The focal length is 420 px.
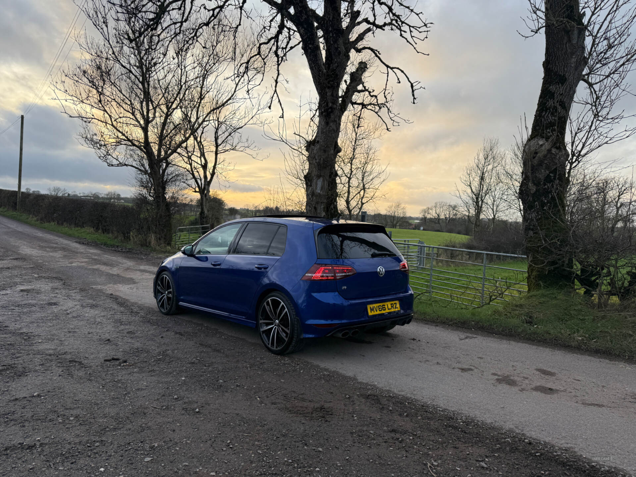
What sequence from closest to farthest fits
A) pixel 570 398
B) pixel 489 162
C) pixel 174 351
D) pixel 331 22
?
pixel 570 398
pixel 174 351
pixel 331 22
pixel 489 162

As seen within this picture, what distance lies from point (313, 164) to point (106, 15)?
44.2ft

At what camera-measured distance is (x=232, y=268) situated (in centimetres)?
583

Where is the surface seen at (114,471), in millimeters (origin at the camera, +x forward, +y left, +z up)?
(2705, 1299, -1485)

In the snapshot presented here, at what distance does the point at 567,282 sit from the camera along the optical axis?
745 cm

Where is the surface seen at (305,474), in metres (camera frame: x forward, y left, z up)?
(2.73, 0.08, -1.52)

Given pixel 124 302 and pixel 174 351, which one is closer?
pixel 174 351

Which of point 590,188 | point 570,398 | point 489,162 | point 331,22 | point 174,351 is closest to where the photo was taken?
point 570,398

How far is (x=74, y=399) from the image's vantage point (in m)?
3.72

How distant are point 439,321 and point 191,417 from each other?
5.06 metres

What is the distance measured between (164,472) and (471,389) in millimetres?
2927

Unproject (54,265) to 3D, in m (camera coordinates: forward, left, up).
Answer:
(12.04, 7.48, -0.77)

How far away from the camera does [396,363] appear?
4965 mm

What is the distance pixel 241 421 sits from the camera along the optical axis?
11.2 feet

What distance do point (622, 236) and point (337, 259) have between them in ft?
15.2

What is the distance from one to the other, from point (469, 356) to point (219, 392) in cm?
314

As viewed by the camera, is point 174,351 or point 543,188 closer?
point 174,351

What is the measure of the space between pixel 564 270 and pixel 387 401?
5.29 m

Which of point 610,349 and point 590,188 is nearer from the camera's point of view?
point 610,349

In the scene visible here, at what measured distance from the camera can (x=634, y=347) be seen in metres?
5.60

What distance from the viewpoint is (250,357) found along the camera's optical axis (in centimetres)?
504

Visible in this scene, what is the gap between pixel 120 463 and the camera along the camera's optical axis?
2.80 meters

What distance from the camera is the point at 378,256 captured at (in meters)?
5.38
